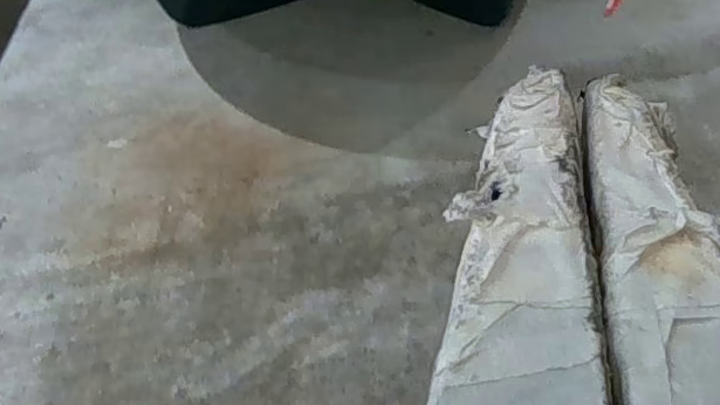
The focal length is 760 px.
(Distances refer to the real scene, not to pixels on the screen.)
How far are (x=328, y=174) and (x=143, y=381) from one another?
0.327m

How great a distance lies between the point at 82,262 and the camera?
40.04 inches

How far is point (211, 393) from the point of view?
0.852m

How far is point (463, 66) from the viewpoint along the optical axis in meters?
1.116

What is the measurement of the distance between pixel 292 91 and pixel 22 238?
39.5 centimetres

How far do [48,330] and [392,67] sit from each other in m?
0.563

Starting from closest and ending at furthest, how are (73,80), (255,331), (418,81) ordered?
(255,331) → (418,81) → (73,80)

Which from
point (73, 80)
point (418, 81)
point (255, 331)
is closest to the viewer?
point (255, 331)

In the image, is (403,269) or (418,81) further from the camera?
(418,81)

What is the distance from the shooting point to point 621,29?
110.3cm

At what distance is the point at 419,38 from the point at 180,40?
40.0 centimetres

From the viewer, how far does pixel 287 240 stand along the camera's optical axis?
96.7cm

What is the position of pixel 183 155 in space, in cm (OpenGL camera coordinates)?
(-23.8, 6.8, -110.8)

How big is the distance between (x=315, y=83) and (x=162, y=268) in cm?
35.5

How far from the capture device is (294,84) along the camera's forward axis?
3.817ft

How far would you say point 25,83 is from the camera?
1296mm

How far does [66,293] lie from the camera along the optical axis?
3.240 feet

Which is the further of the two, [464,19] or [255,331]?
[464,19]

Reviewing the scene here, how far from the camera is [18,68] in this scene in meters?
1.330

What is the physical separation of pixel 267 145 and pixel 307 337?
1.061 feet

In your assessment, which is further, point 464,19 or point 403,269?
point 464,19

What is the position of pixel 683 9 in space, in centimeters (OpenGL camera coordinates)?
(50.7, 30.4, -110.5)

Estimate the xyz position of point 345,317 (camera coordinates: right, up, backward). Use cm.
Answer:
(-1.2, -12.8, -87.4)
